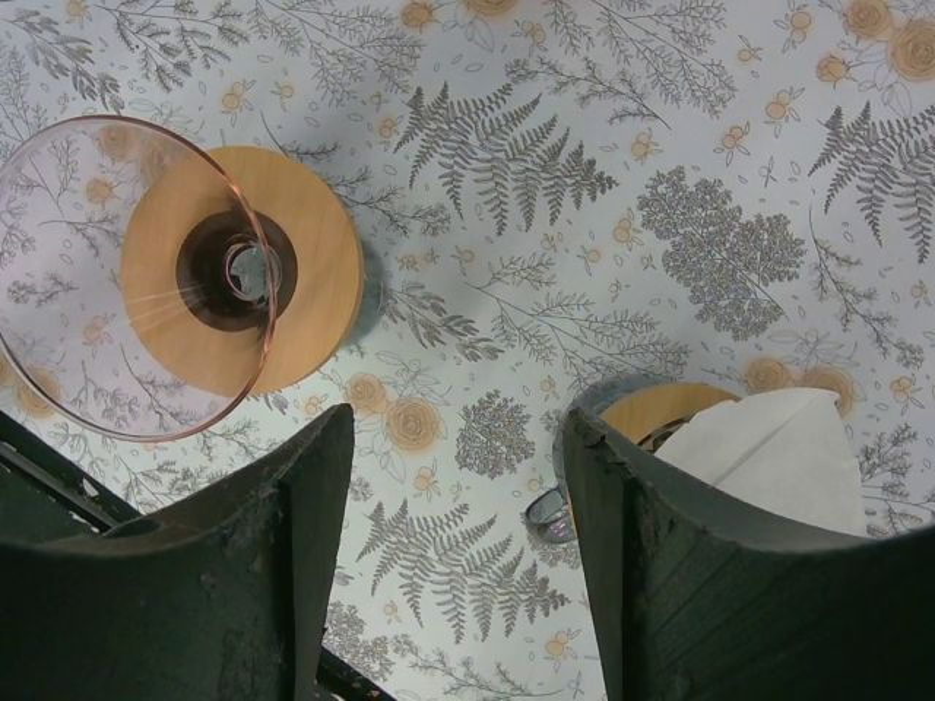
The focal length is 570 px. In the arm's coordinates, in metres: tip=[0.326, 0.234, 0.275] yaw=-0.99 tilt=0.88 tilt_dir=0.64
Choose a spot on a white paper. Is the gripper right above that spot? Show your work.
White paper: pixel (775, 449)
Going straight down, the gripper lands at: (486, 375)
Gap right in the image ≈ 0.120 m
Gap up in the image ≈ -0.023 m
Image right, in the arm's axes = (cos(yaw), sin(yaw)) = (cos(-0.99), sin(-0.99)) = (0.549, -0.836)
Image up, in the arm's axes = (-sin(yaw), cos(yaw)) = (0.836, 0.549)
Move = gap right × image right + gap up × image up = 0.120 × (0.549, -0.836) + (-0.023) × (0.836, 0.549) = (0.047, -0.113) m
Target = tip + move = (0.326, 0.234) + (0.047, -0.113) = (0.373, 0.121) m
Length of the move = √(0.047² + (-0.113)²) = 0.122 m
Lined up (within 0.02 m)? 0.122 ≥ 0.02, so no
